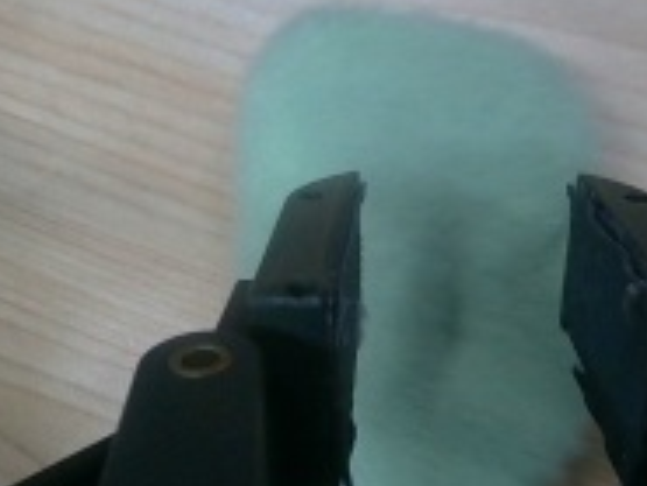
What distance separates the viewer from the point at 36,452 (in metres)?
0.165

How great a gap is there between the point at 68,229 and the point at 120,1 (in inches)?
2.16

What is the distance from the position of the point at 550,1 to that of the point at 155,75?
0.089 metres

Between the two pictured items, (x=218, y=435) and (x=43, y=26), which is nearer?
(x=218, y=435)

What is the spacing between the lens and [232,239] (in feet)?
0.536

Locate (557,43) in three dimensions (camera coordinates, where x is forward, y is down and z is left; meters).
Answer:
(0.154, -0.042, -0.049)

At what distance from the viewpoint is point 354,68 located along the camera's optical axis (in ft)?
0.524

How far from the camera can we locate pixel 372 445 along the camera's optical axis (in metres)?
0.123

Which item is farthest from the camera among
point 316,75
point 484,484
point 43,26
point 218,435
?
point 43,26

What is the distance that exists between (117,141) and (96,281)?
0.031 meters

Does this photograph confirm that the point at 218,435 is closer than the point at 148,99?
Yes

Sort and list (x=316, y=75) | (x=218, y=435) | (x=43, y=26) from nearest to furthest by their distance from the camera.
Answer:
(x=218, y=435)
(x=316, y=75)
(x=43, y=26)

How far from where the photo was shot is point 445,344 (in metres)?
0.115

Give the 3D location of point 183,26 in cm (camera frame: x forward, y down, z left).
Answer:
(17.6, -5.0, 3.2)

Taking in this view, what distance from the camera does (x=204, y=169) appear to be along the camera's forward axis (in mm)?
168

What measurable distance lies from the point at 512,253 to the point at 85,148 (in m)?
0.105

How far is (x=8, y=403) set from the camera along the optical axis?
0.168 meters

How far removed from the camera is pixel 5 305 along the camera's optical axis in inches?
6.80

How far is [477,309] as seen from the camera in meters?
0.114

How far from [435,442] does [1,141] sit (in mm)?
125

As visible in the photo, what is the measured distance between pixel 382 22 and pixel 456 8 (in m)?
0.016

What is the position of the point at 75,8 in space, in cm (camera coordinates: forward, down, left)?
(18.3, -5.6, 5.9)

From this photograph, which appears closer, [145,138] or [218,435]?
[218,435]
